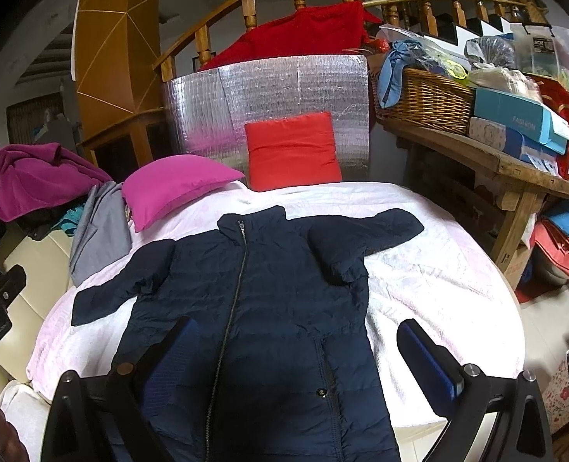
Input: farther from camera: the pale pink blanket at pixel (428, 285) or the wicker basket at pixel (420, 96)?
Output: the wicker basket
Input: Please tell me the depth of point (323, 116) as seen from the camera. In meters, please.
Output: 1.036 m
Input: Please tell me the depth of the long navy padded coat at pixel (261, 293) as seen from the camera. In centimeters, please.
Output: 42.9 cm
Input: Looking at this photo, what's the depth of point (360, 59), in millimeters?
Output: 867 mm
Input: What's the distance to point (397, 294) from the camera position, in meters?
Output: 0.397 m
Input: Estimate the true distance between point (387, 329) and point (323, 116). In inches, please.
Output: 39.3 in
